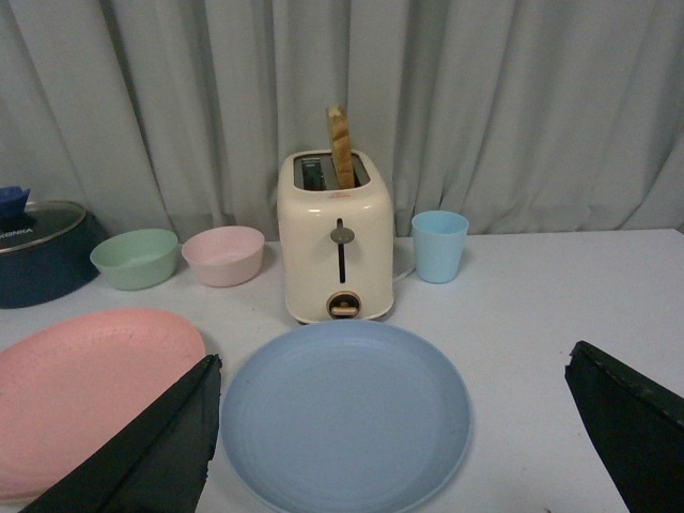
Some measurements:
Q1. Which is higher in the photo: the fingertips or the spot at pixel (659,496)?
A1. The fingertips

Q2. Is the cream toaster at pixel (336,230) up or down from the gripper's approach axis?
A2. Down

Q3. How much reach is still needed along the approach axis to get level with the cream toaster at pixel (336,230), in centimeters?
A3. 31.0 cm

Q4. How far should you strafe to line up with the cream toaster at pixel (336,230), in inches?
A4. Left by 0.6 in

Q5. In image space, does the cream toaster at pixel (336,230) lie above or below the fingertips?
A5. Above

